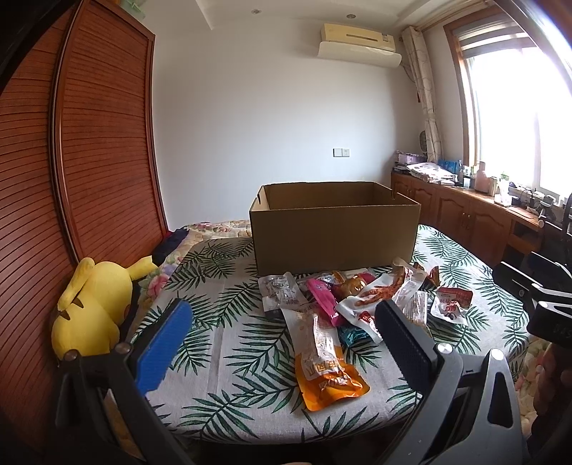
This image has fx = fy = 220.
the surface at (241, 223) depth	144.5 centimetres
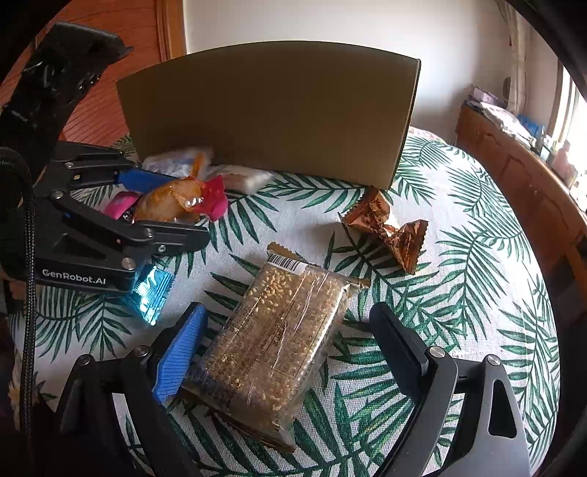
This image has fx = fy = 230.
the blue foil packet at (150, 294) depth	11.0 centimetres
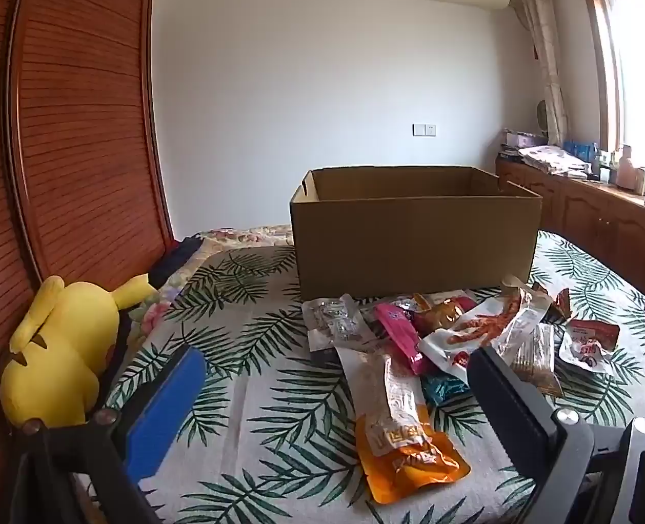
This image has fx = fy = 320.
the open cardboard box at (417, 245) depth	34.3 centimetres
